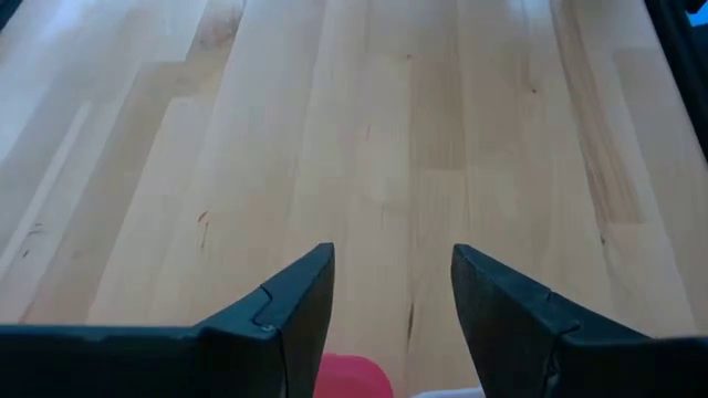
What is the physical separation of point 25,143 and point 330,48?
307 mm

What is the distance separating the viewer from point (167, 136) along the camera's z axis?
33.1 cm

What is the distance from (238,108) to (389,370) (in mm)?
262

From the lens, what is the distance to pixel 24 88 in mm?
371

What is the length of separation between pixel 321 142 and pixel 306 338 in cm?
25.0

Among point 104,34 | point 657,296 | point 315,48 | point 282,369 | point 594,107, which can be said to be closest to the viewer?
point 282,369

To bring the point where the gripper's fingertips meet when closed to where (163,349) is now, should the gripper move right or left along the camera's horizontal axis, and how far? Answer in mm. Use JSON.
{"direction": "left", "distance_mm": 29}

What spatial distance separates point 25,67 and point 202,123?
23.0 centimetres

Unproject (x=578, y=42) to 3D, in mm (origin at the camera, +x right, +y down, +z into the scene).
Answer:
(215, -156, 345)

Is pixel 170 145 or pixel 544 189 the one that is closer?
pixel 544 189

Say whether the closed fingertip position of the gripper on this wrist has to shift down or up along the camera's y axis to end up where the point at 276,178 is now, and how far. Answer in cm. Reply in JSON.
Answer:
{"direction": "up", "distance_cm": 3.9}

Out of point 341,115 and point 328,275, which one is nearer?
point 328,275

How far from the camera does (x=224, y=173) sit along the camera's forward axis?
1.015 feet

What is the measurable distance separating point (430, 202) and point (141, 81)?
317 mm

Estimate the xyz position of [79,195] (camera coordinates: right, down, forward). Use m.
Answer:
(-0.243, -0.007, 0.310)

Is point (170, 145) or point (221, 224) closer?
point (221, 224)

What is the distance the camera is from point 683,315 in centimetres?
23.7

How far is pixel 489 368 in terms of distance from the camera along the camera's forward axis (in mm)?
80

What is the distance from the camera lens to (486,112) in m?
0.32

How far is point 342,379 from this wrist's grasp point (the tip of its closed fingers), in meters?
0.16

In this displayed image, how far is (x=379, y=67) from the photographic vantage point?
348 mm

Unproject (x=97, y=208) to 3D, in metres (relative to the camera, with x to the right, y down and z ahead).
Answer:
(-0.221, 0.005, 0.303)

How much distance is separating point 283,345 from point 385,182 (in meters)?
0.23

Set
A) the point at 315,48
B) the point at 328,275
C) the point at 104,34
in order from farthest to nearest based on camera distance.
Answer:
the point at 104,34
the point at 315,48
the point at 328,275

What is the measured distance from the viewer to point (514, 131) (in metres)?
0.31

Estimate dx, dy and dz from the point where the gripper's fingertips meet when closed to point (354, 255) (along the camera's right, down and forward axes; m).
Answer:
(-0.012, 0.021, 0.160)

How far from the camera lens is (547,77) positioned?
1.079ft
